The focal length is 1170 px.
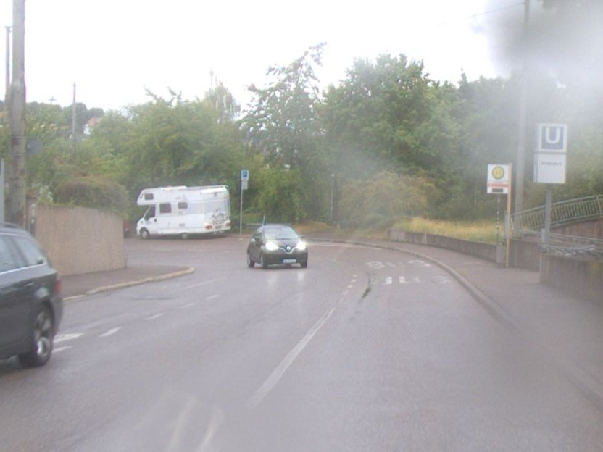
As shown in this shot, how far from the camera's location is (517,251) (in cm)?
3944

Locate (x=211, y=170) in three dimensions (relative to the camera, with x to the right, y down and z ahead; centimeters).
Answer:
(-570, -338, 7623)

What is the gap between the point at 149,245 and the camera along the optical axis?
70427 millimetres

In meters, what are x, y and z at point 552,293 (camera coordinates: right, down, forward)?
(5.42, 1.39, 24.92)

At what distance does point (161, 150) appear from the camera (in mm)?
77820

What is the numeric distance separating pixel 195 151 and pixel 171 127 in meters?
2.78

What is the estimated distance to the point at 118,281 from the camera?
1324 inches

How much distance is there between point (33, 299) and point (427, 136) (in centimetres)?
6056

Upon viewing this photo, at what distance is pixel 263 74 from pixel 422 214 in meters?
17.4

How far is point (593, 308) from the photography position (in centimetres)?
2033

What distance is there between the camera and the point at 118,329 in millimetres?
18457

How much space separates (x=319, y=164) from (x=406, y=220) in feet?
40.9

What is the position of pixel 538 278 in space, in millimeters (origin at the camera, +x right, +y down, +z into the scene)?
(6407, 1361, 31336)

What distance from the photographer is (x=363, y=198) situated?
66323 mm

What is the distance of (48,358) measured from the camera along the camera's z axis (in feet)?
42.7

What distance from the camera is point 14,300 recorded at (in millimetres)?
12146
